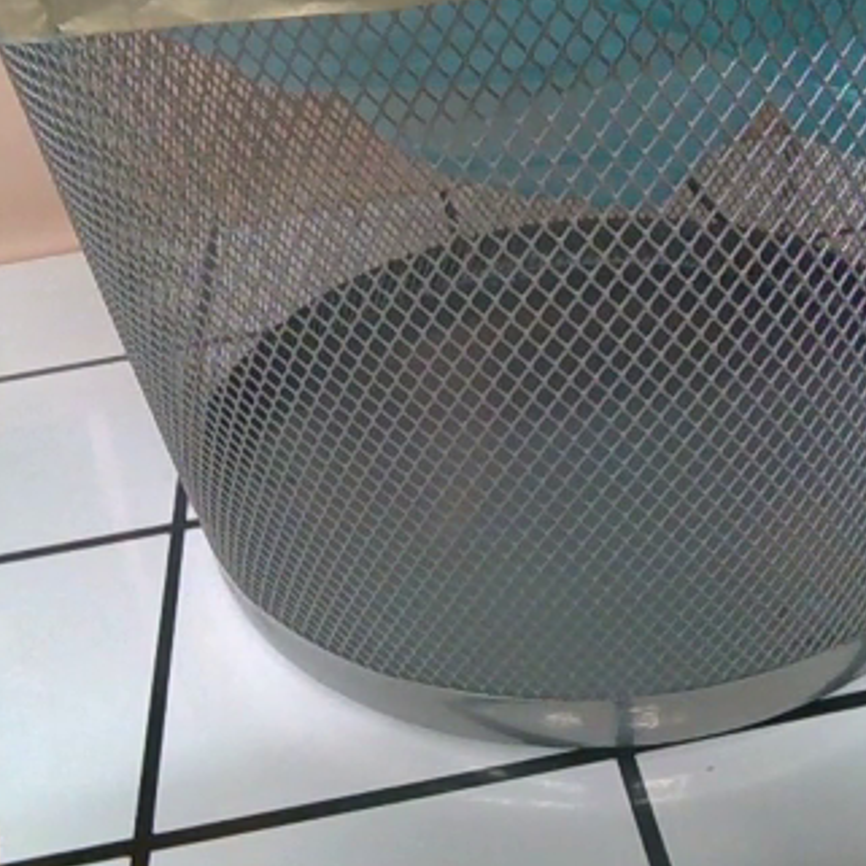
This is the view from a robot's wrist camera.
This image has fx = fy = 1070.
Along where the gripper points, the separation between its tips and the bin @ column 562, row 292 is 7.4cm.
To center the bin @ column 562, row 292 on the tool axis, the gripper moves 0.9cm right and 2.0cm up.
